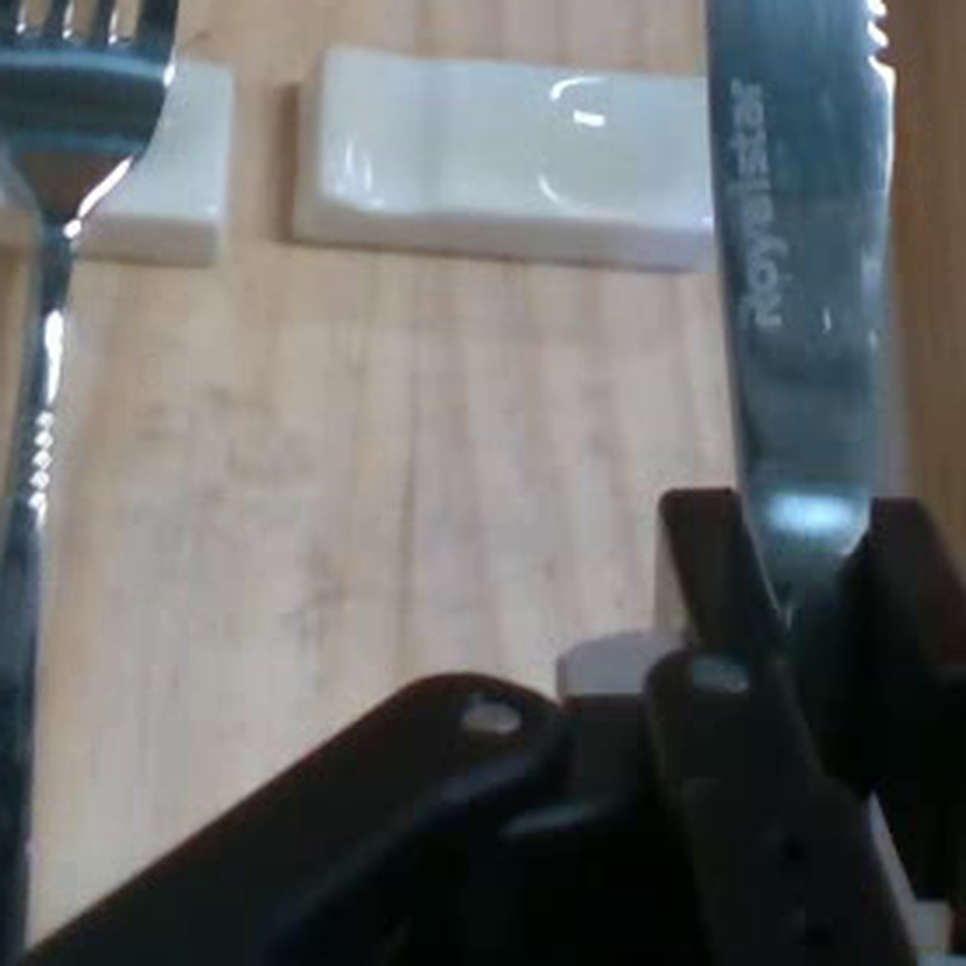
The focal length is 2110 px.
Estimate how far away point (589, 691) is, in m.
0.149
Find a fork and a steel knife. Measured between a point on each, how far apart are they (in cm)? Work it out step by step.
Fork: pixel (57, 243), depth ~ 35.5 cm
Steel knife: pixel (789, 29), depth ~ 17.7 cm
Offset across the image ~ 9.3 cm
Depth offset = 35.5 - 17.7 = 17.8 cm
Total distance = sqrt(offset across the image**2 + depth offset**2) = sqrt(9.3**2 + 17.8**2) = 20.1 cm
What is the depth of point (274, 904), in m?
0.116
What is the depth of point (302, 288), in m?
0.375
